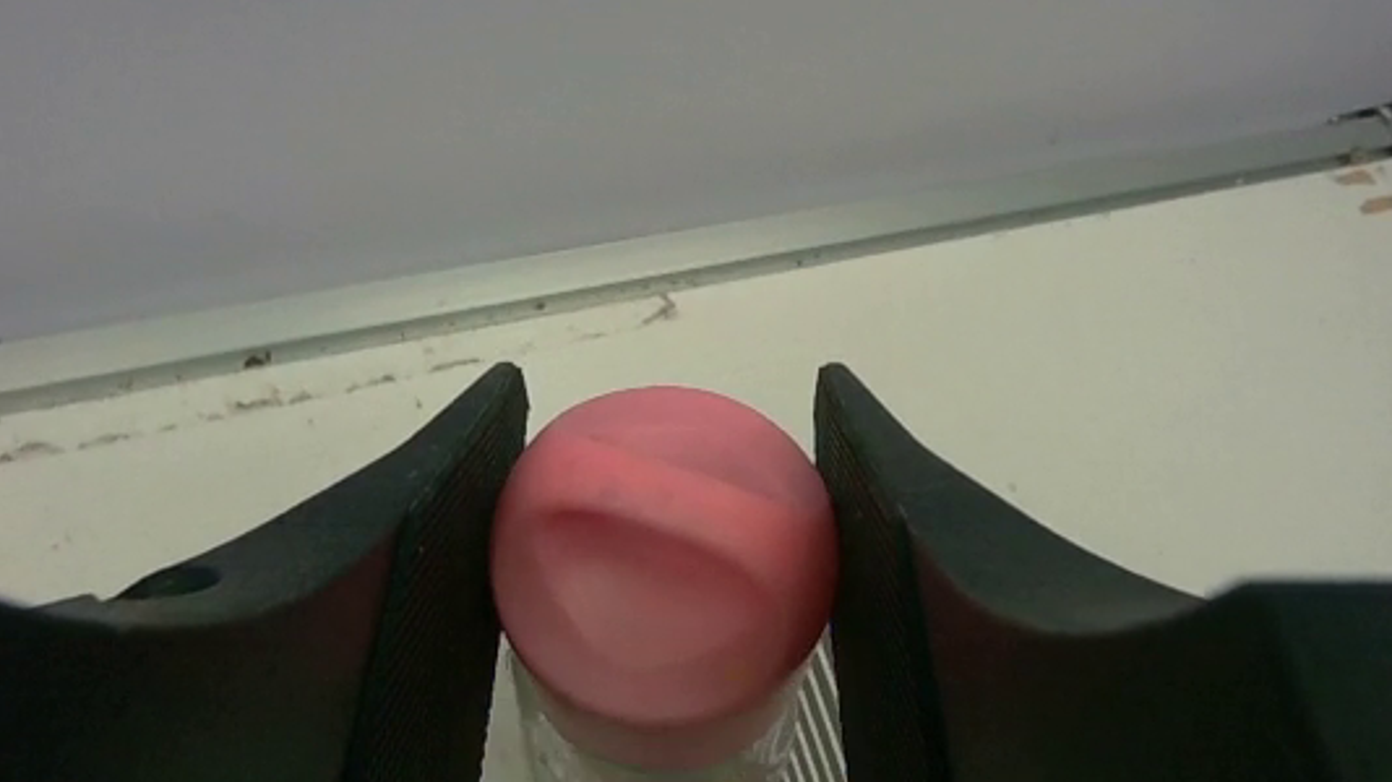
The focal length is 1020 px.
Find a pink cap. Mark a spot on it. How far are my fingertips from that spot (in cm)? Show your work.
Where the fingertips would meet: pixel (663, 439), depth ≈ 14.8 cm
Pink cap: pixel (666, 538), depth ≈ 11.5 cm
Forward = object depth − fingertip depth = 11.5 − 14.8 = -3.3 cm
Right of the fingertips ≈ 0.2 cm
Down from the fingertips ≈ 0.6 cm
Straight-line distance = √(forward² + right² + down²) = √((-3.3)² + 0.2² + 0.6²) = 3.4 cm
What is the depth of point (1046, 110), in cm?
48.7
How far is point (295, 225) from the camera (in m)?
0.383
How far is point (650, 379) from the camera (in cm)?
40.4
